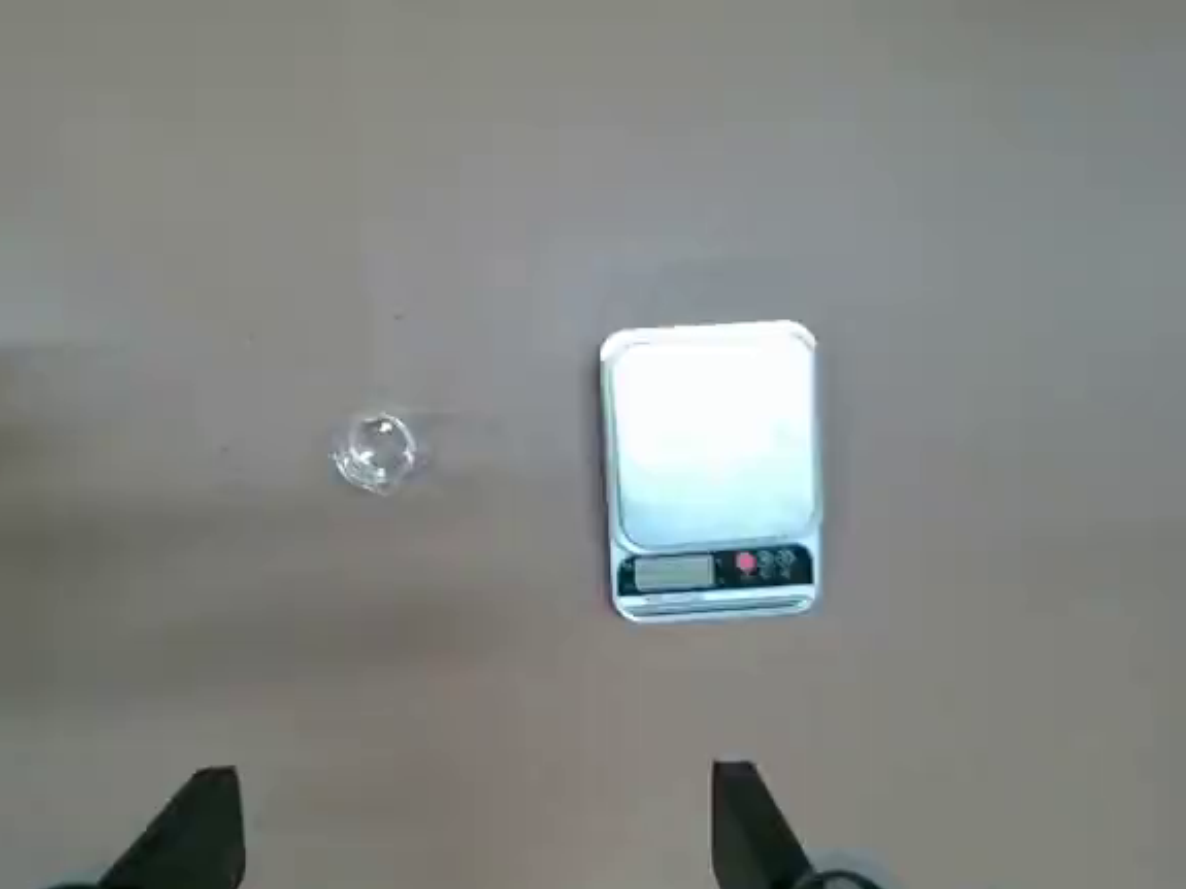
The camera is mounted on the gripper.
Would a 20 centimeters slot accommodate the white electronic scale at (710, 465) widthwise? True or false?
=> True.
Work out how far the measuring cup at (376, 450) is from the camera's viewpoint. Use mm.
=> 567 millimeters.
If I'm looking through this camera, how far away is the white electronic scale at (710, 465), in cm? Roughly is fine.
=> 54 centimeters.
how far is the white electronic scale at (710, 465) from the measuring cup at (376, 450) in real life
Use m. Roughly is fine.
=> 0.23 meters.
